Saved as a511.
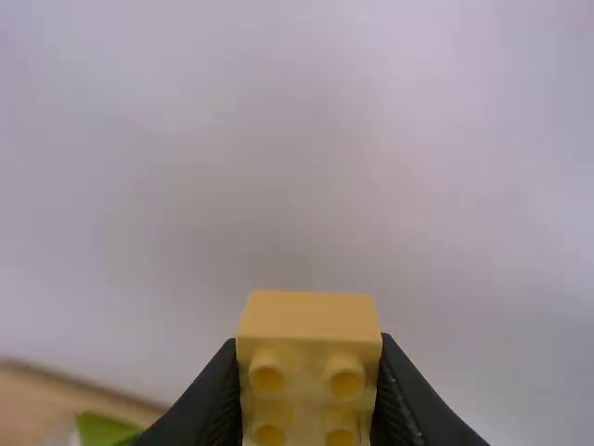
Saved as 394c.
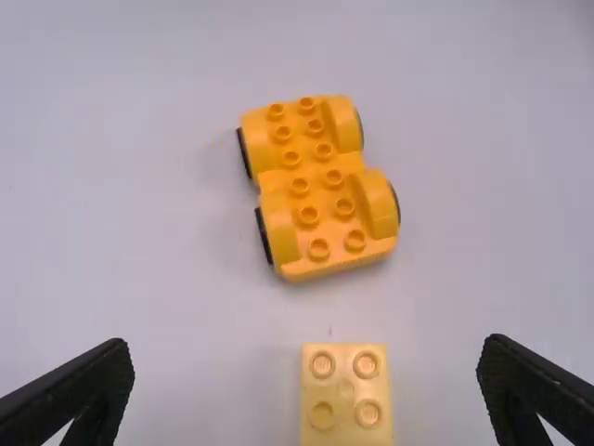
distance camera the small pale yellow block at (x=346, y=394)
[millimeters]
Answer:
127 mm
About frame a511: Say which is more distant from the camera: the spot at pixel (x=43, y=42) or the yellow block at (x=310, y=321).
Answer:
the spot at pixel (x=43, y=42)
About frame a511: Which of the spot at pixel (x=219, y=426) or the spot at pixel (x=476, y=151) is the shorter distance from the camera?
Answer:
the spot at pixel (x=219, y=426)
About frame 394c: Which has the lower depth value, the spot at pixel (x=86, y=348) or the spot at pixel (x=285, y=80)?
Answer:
the spot at pixel (x=86, y=348)
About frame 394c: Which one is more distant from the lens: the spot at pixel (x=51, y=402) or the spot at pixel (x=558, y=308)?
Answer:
the spot at pixel (x=558, y=308)
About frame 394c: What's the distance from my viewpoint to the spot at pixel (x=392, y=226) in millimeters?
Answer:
154 mm
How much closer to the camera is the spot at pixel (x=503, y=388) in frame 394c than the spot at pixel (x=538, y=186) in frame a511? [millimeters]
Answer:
70 mm
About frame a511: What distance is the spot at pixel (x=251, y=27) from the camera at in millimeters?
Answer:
143 mm
